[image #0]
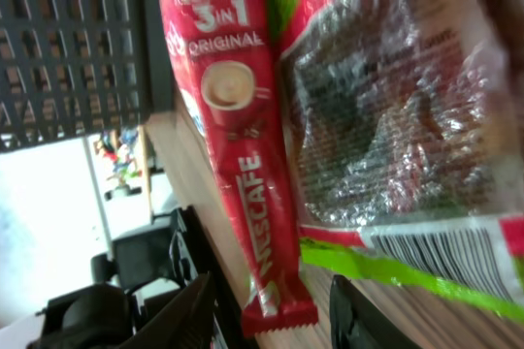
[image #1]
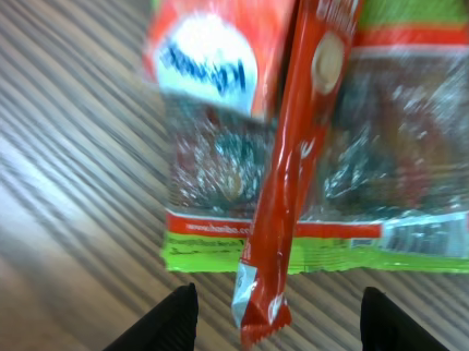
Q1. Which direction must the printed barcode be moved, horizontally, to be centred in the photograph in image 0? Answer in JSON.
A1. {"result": "left"}

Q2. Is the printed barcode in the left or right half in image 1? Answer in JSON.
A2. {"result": "right"}

